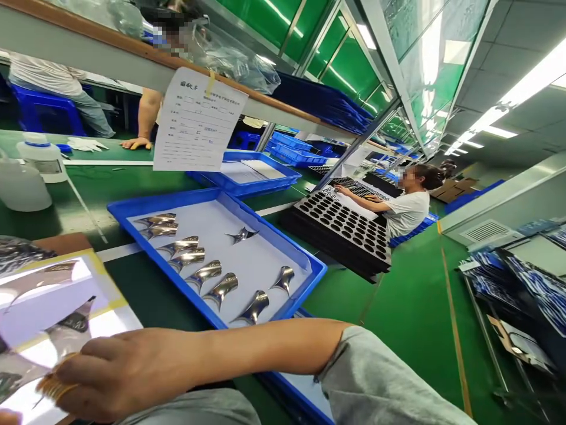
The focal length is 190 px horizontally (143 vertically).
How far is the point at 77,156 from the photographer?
70.0 centimetres

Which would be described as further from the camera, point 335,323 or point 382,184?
point 382,184

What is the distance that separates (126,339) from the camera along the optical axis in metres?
0.19

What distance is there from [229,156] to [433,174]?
1.35m

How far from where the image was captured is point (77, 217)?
0.50 m

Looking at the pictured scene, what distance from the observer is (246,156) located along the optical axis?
117.6cm

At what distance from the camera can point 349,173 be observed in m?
1.06

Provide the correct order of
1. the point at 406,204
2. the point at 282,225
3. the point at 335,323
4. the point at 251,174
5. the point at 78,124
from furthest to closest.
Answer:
1. the point at 78,124
2. the point at 406,204
3. the point at 251,174
4. the point at 282,225
5. the point at 335,323

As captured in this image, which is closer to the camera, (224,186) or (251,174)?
(224,186)

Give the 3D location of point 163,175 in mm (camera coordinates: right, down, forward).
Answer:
(-544, -222, 812)

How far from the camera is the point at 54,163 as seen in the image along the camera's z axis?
1.654 feet

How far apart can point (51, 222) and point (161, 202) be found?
288mm

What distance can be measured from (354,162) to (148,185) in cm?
95.9

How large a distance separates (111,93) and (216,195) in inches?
144.50

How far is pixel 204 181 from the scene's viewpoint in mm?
795

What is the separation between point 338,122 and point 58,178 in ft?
2.90

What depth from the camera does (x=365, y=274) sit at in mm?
781

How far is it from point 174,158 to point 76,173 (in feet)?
1.90

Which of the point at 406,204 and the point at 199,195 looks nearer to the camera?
the point at 199,195

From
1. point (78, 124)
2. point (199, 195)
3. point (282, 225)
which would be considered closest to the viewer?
point (199, 195)

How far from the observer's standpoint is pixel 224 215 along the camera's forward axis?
26.90 inches

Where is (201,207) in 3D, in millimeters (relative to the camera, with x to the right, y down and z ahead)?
(-303, -27, 673)

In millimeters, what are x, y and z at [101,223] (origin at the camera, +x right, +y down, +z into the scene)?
(-516, 39, 502)
